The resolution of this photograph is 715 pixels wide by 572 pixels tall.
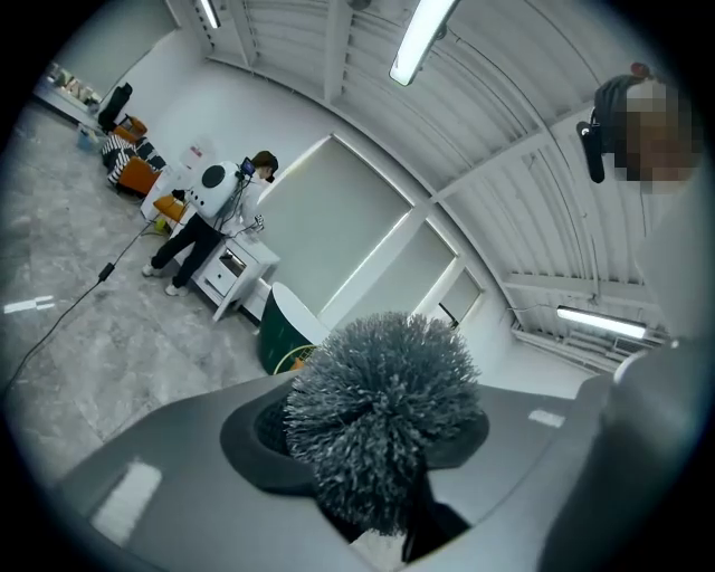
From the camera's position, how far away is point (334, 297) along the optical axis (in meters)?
2.075

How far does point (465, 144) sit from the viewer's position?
3.753 ft

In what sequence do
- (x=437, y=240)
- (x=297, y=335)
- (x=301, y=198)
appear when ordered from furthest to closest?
(x=437, y=240) > (x=301, y=198) > (x=297, y=335)

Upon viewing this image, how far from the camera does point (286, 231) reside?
186.5 centimetres

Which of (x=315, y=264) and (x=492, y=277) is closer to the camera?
(x=315, y=264)

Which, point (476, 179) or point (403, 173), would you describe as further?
point (403, 173)

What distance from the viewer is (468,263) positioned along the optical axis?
222.0 centimetres

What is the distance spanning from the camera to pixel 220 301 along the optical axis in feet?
4.224

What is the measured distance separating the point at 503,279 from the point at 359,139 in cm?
281.2

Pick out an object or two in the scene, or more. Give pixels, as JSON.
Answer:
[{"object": "bristles", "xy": [380, 420]}]

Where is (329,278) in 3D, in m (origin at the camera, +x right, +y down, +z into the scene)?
(-0.335, -0.104, 2.042)

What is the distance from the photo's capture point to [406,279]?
7.144 ft

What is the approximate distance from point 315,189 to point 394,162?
1062mm

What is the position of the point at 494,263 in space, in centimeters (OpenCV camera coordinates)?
(195.5, -34.4, 199.7)

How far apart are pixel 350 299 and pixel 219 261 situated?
1446 mm

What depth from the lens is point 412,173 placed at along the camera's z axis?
1738 millimetres

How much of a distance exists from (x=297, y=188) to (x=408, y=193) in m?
1.382

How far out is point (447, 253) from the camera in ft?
7.349
